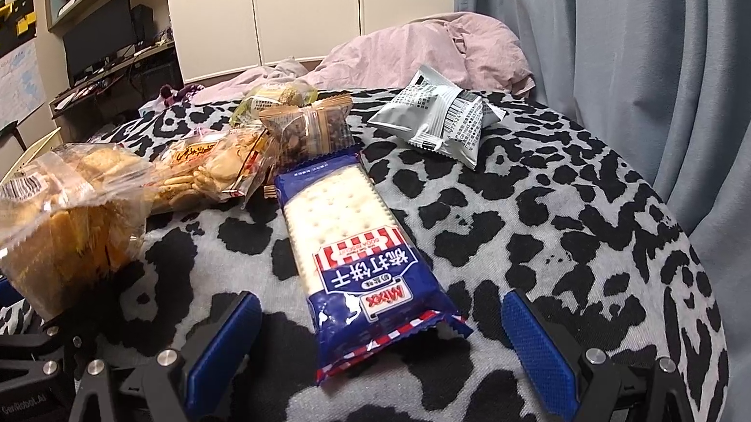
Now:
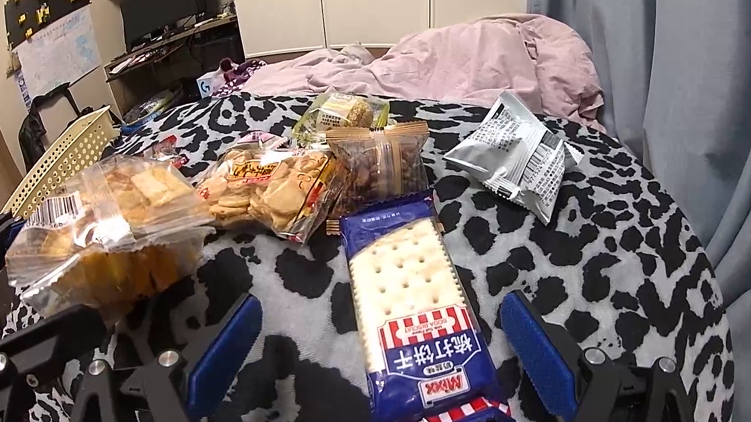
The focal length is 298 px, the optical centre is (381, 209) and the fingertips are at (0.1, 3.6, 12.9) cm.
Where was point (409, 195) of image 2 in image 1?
[337, 151]
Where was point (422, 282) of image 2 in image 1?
[352, 213]
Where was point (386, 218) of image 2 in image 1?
[315, 170]
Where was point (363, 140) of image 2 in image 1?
[292, 114]
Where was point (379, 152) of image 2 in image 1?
[306, 118]
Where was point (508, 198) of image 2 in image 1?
[434, 150]
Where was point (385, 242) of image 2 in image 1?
[316, 188]
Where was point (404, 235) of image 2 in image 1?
[333, 179]
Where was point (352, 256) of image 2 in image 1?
[286, 203]
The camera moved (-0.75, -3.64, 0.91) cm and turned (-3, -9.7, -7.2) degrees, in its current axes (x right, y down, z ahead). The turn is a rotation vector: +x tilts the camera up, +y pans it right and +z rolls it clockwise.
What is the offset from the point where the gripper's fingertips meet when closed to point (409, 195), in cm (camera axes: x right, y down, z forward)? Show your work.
Match in image 1: (337, 151)
Lens distortion: small
Without the rotation = (337, 151) rotated by (3, 9.7, 7.2) degrees = (396, 133)
Shift in y = 133 - 195 = -62 px
Pixels from centre = 133 - 209 = -76 px
Depth = (focal length × move down - pixels from centre × move ahead) / shift = (298 × (-3.64) - (-76) × 0.91) / (-62) = (-1084.72 - (-69.16)) / (-62) = -1015.56 / (-62) = 16.4 cm
Right of the camera = (x - centre x) × depth / focal length = (409 - 381) × 16.4 / 298 = 1.5 cm
Down from the camera = (y - centre y) × depth / focal length = (195 - 209) × 16.4 / 298 = -0.8 cm
Offset = (right, down, depth) - fingertips = (1.5, -0.8, 16.4) - (0.1, 3.6, 12.9) = (1.4, -4.4, 3.5) cm
Is that point where the fingertips would close? no
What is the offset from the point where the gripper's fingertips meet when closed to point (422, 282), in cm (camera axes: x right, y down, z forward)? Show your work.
Match in image 1: (352, 213)
Lens distortion: small
Without the rotation = (352, 213) rotated by (3, 9.7, 7.2) degrees = (403, 197)
Shift in y = 197 - 282 = -85 px
Pixels from centre = 197 - 209 = -12 px
Depth = (focal length × move down - pixels from centre × move ahead) / shift = (298 × (-3.64) - (-12) × 0.91) / (-85) = (-1084.72 - (-10.92)) / (-85) = -1073.8 / (-85) = 12.6 cm
Right of the camera = (x - centre x) × depth / focal length = (422 - 381) × 12.6 / 298 = 1.7 cm
Down from the camera = (y - centre y) × depth / focal length = (282 - 209) × 12.6 / 298 = 3.1 cm
Offset = (right, down, depth) - fingertips = (1.7, 3.1, 12.6) - (0.1, 3.6, 12.9) = (1.6, -0.5, -0.3) cm
Is that point where the fingertips would close? yes
